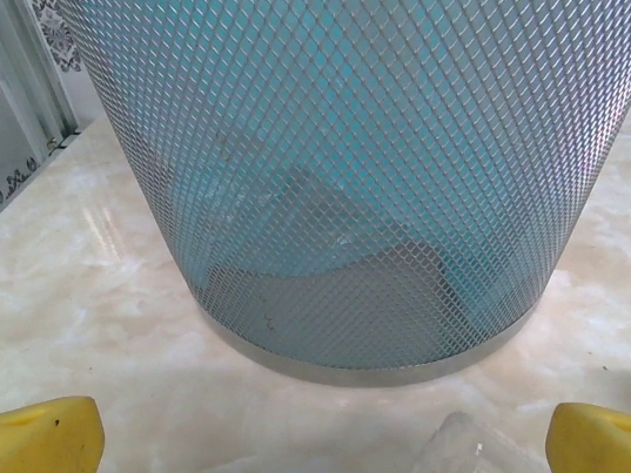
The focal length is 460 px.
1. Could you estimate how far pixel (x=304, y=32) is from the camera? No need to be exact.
104 mm
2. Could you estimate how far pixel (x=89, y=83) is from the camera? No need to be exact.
482 mm
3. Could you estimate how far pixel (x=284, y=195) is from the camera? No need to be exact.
140 mm
